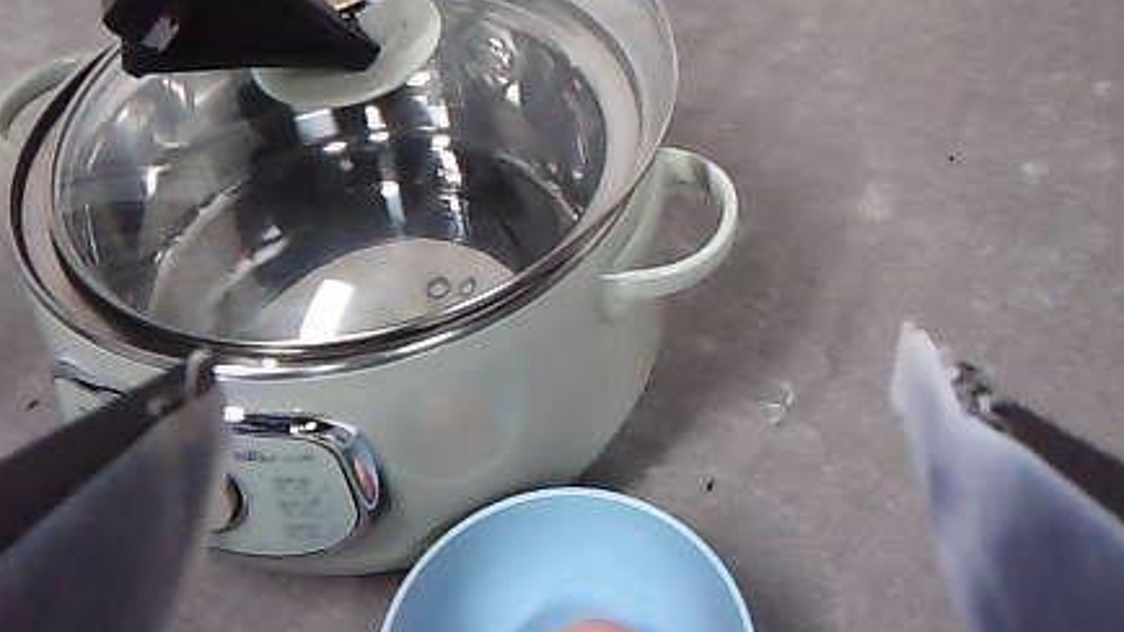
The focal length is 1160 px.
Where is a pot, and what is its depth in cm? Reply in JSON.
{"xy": [371, 221], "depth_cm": 53.3}
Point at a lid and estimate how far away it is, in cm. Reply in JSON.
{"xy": [226, 213], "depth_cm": 49.7}
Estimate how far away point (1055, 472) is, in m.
0.10
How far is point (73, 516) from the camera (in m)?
0.10
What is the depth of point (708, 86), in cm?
65.9
